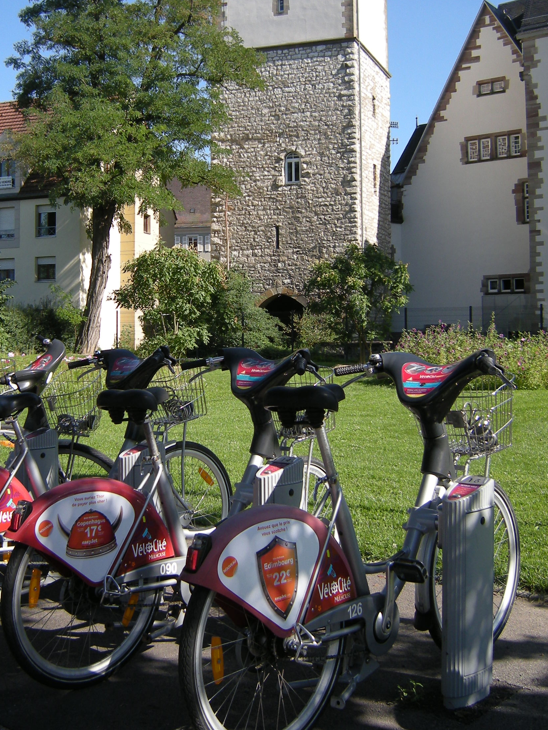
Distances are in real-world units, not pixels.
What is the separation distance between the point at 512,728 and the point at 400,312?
32414 millimetres

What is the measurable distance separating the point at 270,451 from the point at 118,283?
33.6 meters

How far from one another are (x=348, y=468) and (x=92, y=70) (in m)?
23.1

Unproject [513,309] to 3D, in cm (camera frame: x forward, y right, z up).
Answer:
(3237, 932, 222)

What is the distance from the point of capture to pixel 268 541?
9.69 feet

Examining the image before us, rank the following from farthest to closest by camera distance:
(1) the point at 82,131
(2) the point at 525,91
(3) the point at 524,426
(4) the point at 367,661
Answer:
(2) the point at 525,91
(1) the point at 82,131
(3) the point at 524,426
(4) the point at 367,661

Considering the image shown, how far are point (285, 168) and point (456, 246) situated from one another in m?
8.09

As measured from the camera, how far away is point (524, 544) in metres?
5.45

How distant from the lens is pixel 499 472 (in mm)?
7711

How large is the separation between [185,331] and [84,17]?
477 inches

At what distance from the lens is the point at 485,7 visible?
3370cm

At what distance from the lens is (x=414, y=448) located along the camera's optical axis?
9.25 meters

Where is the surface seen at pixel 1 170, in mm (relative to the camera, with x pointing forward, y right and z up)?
(37128, -12826, 9170)

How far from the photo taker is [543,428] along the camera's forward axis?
1061cm

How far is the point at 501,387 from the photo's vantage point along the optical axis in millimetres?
3549

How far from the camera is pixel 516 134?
32931 millimetres

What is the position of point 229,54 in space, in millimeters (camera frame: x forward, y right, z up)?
(28380, -1586, 11124)

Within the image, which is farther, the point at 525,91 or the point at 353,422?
the point at 525,91

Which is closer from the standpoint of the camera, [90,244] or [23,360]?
[23,360]

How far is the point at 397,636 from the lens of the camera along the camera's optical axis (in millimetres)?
3807

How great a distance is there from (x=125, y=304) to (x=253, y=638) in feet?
79.9

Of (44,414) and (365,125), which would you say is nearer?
(44,414)

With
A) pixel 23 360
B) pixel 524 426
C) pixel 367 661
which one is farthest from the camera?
pixel 23 360
